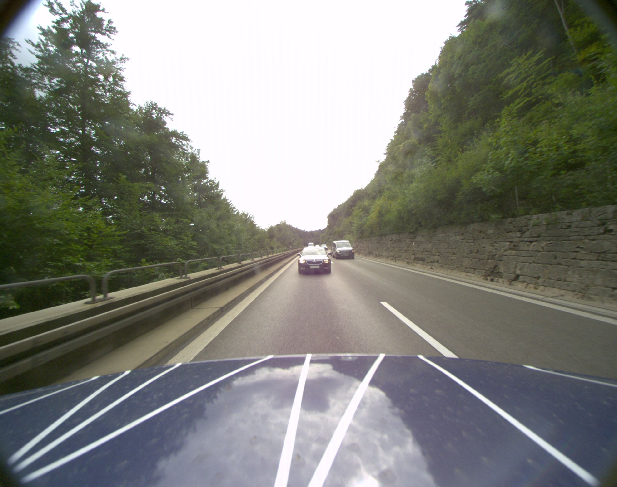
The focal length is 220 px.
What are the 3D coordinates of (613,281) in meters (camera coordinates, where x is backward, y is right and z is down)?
(-4.69, 6.58, 0.77)

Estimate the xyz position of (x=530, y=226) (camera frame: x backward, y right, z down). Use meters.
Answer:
(-6.85, 6.97, -0.61)

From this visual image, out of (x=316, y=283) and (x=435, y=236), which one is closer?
(x=316, y=283)

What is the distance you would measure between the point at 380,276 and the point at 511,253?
4.86 meters

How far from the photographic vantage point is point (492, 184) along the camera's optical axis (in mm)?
7756

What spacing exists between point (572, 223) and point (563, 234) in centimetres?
33

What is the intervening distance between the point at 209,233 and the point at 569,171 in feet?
73.6

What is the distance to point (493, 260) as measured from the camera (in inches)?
313

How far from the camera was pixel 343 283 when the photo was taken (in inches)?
365

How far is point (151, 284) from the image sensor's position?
35.4 ft

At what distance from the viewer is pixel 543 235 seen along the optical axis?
6.40 metres

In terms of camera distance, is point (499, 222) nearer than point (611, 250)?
No

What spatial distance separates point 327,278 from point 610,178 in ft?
29.5

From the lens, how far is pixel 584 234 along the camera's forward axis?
5452 millimetres

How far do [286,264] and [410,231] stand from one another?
9.81 meters

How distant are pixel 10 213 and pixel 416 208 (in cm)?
1601

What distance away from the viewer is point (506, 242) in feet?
24.7

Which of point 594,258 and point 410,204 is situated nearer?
point 594,258

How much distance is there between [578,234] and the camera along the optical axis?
5609 millimetres

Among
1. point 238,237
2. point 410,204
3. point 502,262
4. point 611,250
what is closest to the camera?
point 611,250

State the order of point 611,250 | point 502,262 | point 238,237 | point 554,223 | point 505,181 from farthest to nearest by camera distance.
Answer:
1. point 238,237
2. point 505,181
3. point 502,262
4. point 554,223
5. point 611,250

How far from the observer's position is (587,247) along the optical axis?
5.32m

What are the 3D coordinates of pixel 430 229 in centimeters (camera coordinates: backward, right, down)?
(-1252, 695, -96)
